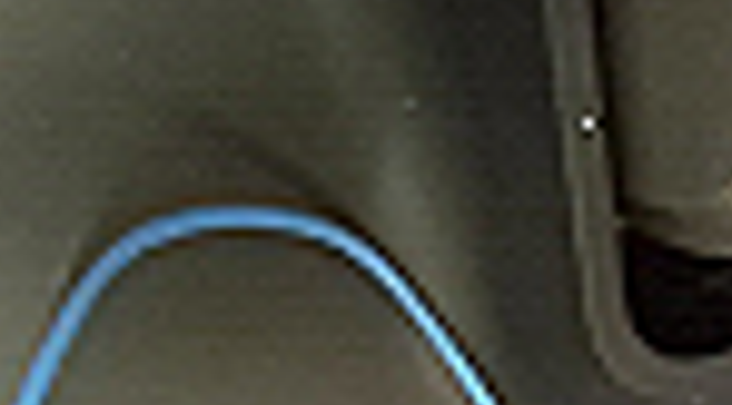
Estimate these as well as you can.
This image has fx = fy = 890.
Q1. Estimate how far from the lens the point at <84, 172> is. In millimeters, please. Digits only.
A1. 174

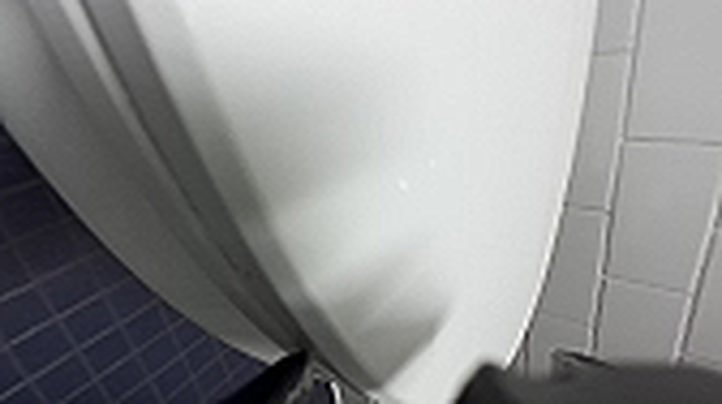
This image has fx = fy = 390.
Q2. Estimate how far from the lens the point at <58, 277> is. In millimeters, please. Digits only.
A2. 455

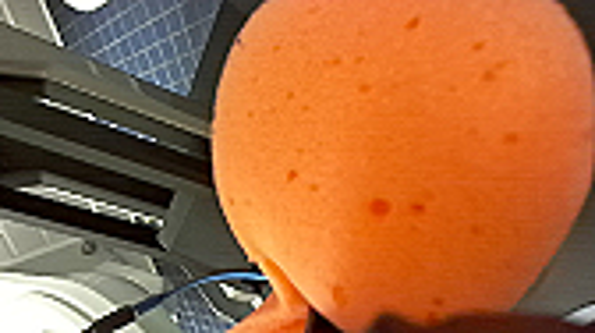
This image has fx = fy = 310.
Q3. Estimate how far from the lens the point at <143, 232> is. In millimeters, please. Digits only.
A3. 260

